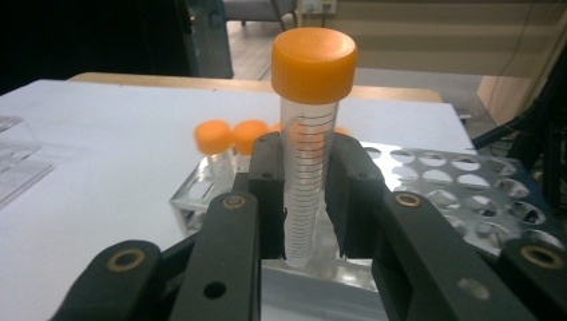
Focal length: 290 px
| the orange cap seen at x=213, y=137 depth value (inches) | 6 |
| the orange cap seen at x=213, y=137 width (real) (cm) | 2 |
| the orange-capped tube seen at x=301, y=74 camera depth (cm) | 7 |
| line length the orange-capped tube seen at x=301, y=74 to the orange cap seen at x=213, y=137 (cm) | 10 |
